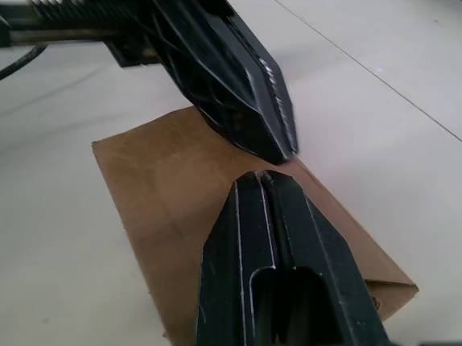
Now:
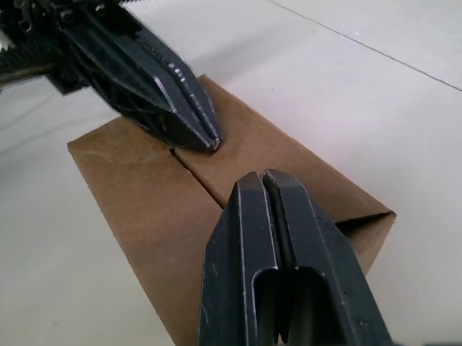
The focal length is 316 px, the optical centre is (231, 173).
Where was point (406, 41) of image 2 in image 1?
[426, 87]
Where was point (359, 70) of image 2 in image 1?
[376, 107]
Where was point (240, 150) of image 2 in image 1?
hidden
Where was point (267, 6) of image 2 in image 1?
[298, 25]
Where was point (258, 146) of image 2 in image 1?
hidden
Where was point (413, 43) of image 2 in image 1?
[432, 90]
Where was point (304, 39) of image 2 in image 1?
[329, 66]
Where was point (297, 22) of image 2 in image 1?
[325, 48]
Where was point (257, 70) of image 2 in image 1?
hidden
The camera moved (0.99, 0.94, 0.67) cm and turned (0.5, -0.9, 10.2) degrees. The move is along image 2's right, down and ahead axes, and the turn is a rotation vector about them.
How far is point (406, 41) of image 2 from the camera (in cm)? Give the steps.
Match in image 1: (426, 87)
Lens distortion: small
Without the rotation = (426, 87) rotated by (-0.5, 0.9, -10.2) degrees = (414, 55)
Parallax in y = 55 − 41 = 14 px
Pixels from centre = 55 − 173 = -118 px
Depth = (focal length × move down − pixels from centre × move ahead) / parallax = (316 × 0.94 − (-118) × 0.67) / 14 = (297.04 − (-79.06)) / 14 = 376.1 / 14 = 26.9 cm
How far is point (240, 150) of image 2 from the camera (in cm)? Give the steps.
Match in image 1: hidden, so can't triangulate
Depth ≈ 12.0 cm
